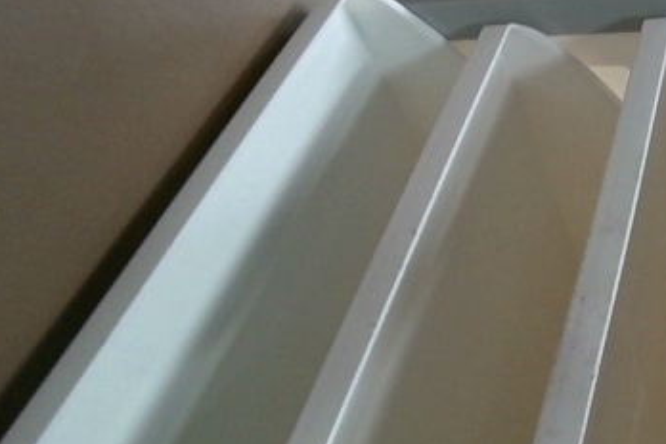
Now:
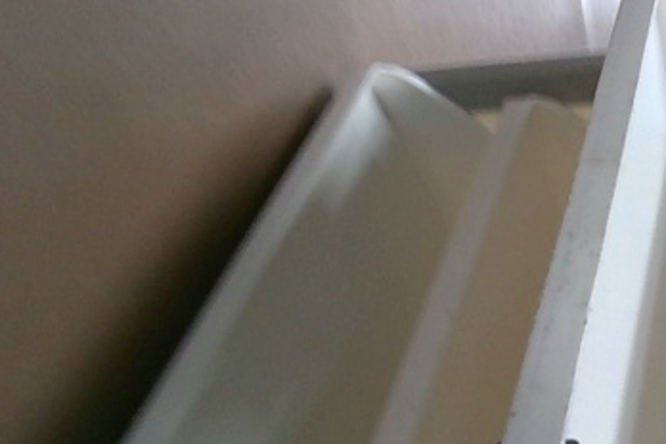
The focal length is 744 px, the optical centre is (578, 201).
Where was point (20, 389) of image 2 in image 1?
out of view
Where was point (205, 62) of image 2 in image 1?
out of view
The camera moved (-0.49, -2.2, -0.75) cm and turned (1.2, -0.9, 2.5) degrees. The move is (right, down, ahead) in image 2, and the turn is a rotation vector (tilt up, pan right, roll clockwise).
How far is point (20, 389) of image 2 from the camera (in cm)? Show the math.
Same point in image 1: out of view, so can't triangulate
Estimated depth ≈ 19.2 cm
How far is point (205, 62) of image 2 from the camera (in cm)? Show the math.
Same point in image 1: out of view, so can't triangulate
Estimated depth ≈ 25.4 cm
